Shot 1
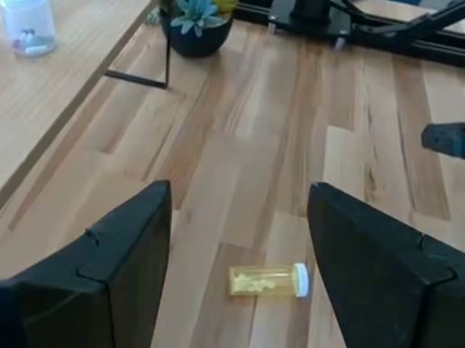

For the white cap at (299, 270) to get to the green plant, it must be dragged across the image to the left.
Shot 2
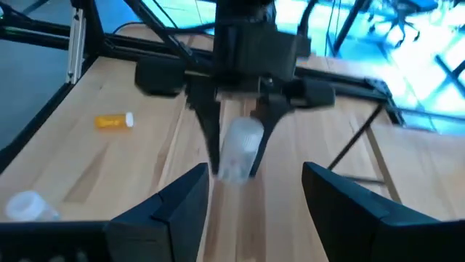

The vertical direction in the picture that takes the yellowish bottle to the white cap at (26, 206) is down.
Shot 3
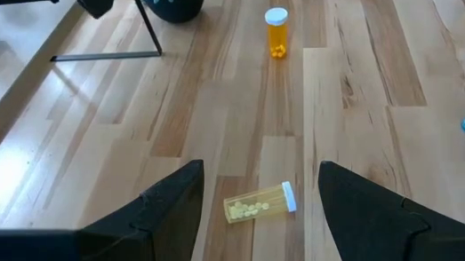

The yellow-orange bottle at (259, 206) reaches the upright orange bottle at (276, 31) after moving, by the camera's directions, 2.6 cm to the right, 19.4 cm up and 8.2 cm forward.
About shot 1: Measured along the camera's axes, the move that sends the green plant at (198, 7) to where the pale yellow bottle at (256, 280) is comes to 5.5 cm to the right, 28.2 cm down and 15.5 cm back.
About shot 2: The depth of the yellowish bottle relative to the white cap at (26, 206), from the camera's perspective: farther.
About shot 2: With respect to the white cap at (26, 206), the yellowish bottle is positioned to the right in the frame.
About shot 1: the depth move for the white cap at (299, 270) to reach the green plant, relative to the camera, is farther
